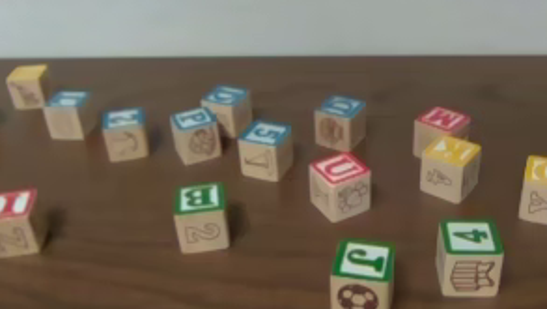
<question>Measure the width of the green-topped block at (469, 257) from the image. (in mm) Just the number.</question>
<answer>34</answer>
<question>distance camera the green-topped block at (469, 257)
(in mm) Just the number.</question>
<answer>317</answer>
